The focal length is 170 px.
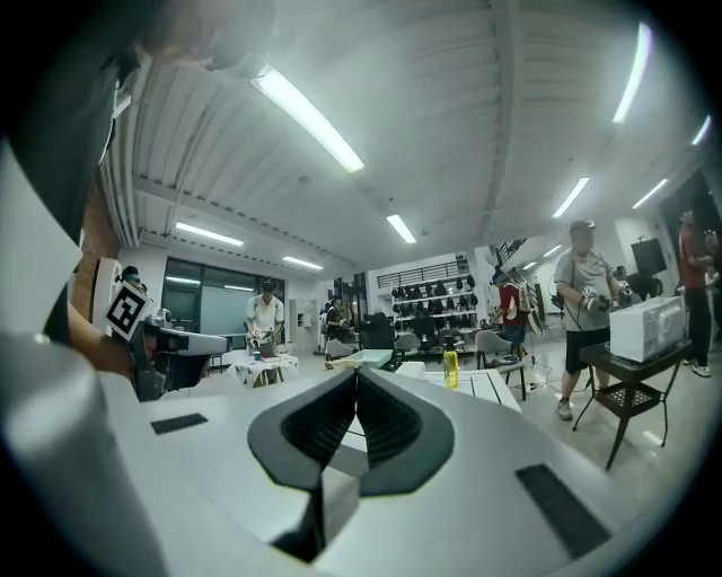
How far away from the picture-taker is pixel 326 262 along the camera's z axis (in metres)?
4.729

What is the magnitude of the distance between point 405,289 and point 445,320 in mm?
1235

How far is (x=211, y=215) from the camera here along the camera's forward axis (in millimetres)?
2163

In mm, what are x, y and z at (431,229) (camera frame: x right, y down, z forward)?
(1580, -1269, 3515)

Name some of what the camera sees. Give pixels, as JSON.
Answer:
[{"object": "microwave", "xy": [649, 327]}]

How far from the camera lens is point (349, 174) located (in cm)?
208.8

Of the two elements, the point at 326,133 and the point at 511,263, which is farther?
the point at 511,263

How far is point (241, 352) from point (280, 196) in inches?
159.54

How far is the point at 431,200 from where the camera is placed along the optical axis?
269.6 centimetres

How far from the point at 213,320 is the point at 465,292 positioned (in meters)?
6.396

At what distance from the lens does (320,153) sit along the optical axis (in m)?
1.734

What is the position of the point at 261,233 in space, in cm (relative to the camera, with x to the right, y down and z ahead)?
(-194.2, -103.8, 300.8)

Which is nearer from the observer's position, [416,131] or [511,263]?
[416,131]

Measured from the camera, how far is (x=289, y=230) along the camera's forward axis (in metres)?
3.390

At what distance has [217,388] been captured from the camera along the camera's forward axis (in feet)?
7.129

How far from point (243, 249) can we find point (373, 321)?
136.14 inches

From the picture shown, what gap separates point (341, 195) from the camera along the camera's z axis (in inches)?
99.33

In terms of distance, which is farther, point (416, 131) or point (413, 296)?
point (413, 296)
